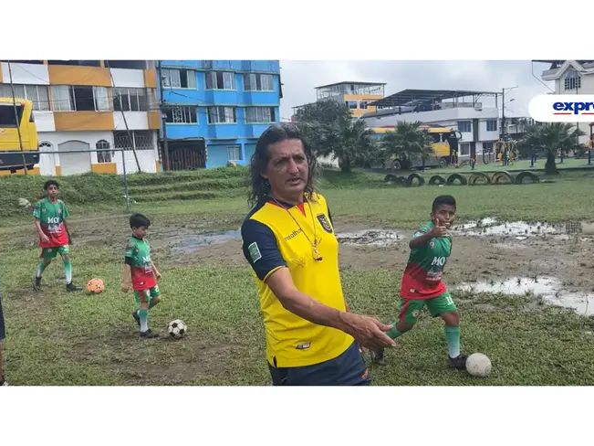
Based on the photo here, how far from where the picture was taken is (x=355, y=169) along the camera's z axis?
469 centimetres

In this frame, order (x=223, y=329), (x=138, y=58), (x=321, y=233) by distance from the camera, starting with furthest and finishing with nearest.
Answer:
1. (x=223, y=329)
2. (x=138, y=58)
3. (x=321, y=233)

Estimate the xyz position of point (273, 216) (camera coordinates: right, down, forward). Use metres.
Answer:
(-0.10, -0.03, 2.10)

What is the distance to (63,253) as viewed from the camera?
5902mm

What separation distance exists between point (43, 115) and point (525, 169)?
434cm

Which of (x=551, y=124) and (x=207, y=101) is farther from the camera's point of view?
(x=207, y=101)

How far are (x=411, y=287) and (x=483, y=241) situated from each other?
2.77 metres

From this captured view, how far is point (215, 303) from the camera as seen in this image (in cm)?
499

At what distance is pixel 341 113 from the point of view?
423cm

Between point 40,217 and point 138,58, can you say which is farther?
point 40,217

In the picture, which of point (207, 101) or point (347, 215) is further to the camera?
point (347, 215)

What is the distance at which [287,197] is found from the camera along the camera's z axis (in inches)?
87.1

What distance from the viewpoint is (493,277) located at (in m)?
5.19

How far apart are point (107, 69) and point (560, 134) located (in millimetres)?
3691

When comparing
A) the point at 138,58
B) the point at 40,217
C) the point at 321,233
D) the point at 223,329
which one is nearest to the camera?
the point at 321,233

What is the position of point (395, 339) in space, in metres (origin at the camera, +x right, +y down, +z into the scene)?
(0.75, 0.88, 3.88)

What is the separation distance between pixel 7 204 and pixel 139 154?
122cm

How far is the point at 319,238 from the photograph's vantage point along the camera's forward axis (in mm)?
2153

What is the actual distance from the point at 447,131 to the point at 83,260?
185 inches

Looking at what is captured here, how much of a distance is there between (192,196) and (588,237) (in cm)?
450

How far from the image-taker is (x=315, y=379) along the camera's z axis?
2.18 metres

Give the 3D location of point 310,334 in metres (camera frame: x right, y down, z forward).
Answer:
(0.06, 0.46, 2.13)

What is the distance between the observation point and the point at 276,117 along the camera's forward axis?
419 cm
